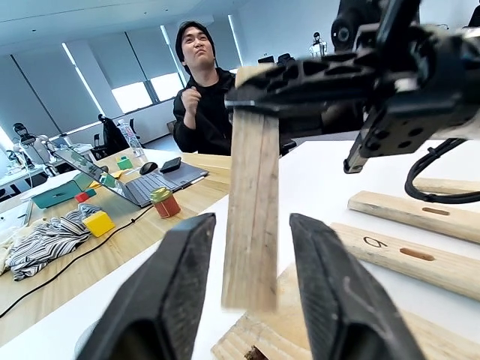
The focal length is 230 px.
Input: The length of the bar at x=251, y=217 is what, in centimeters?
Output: 9.9 centimeters
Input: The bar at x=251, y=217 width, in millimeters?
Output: 24 millimeters
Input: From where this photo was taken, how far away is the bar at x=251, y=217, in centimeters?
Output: 11.4 centimeters
